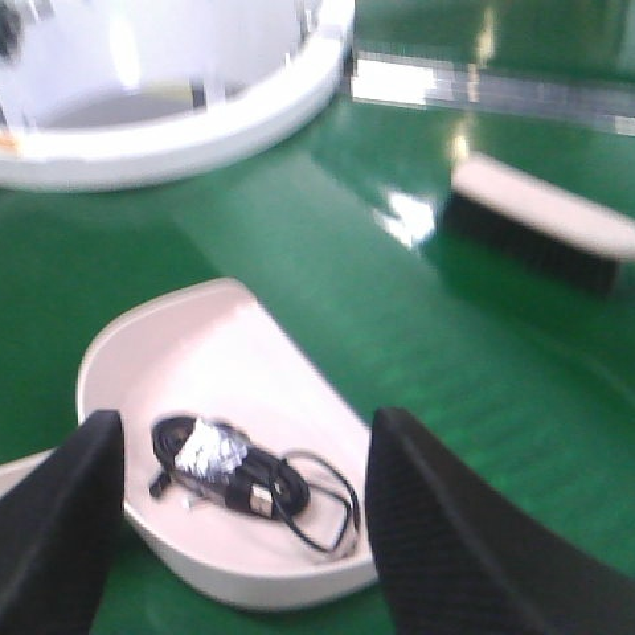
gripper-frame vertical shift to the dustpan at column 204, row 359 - down by 145 mm
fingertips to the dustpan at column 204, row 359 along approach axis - 311 mm
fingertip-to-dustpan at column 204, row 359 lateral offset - left by 28 mm
